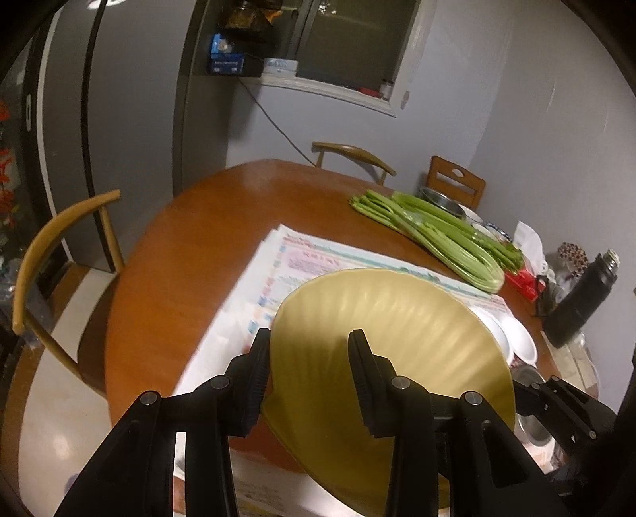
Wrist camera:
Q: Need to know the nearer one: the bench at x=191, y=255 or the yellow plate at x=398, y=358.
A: yellow plate
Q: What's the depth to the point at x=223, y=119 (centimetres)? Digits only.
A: 105.1
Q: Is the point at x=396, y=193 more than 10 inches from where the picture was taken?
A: Yes.
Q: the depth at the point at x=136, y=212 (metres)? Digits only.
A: 0.809
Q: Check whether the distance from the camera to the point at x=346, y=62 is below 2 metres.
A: Yes.
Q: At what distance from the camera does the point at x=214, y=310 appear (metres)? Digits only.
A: 0.274
